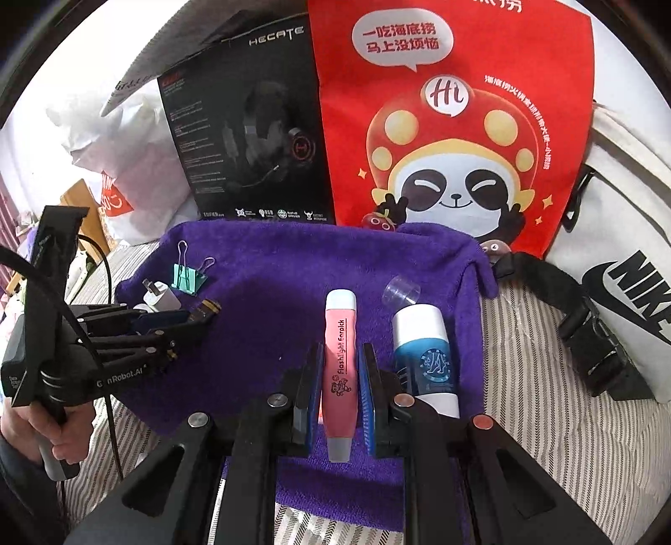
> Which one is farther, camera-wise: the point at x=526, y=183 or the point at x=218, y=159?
point at x=218, y=159
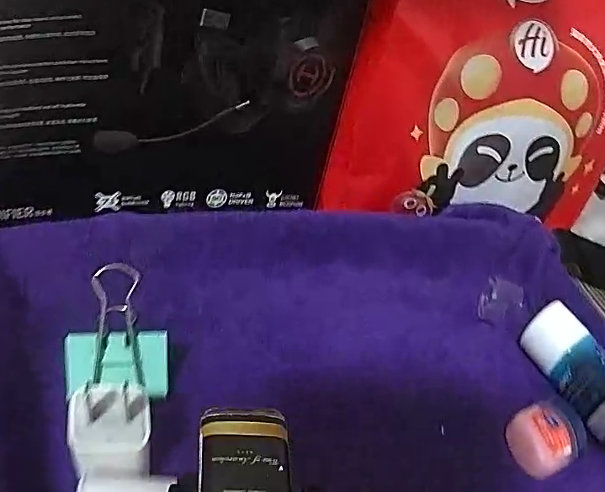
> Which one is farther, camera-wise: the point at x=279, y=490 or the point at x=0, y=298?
point at x=0, y=298
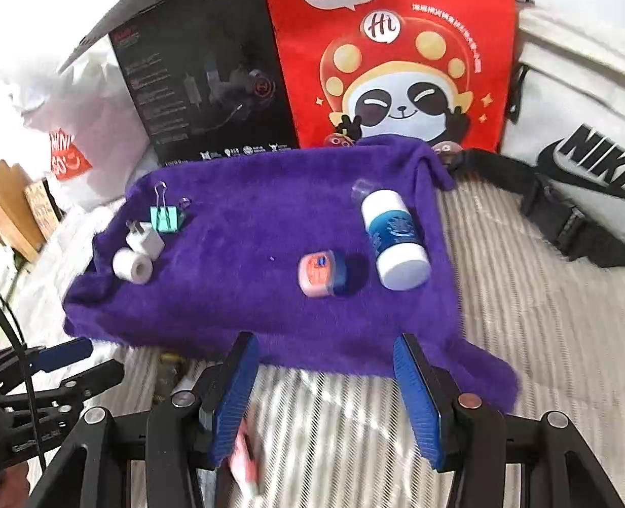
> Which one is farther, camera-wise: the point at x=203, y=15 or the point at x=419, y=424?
point at x=203, y=15
